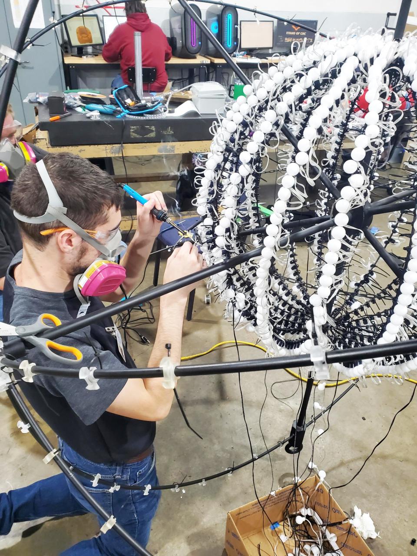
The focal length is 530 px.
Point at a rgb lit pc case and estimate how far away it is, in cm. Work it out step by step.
Location: (222, 28)
Edge pixels: (220, 6), (220, 55)
Apparent size = 55 − 6 = 49 px
Real size ≈ 36.2 cm
Depth = focal length × real size / apparent size = 530 × 36.2 / 49 = 391.6 cm
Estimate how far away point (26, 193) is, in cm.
106.5
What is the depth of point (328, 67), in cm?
78.1
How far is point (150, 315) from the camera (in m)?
2.546
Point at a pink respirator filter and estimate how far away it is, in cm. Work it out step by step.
Location: (101, 278)
Edge pixels: (79, 288), (124, 268)
Apparent size = √((124 − 79)² + (288 − 268)²) = 49 px
Real size ≈ 9.6 cm
Depth = focal length × real size / apparent size = 530 × 9.6 / 49 = 103.8 cm
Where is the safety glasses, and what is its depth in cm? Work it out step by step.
Location: (89, 232)
Edge pixels: (41, 232), (115, 235)
Apparent size = √((115 − 41)² + (235 − 232)²) = 74 px
Real size ≈ 15.6 cm
Depth = focal length × real size / apparent size = 530 × 15.6 / 74 = 111.7 cm
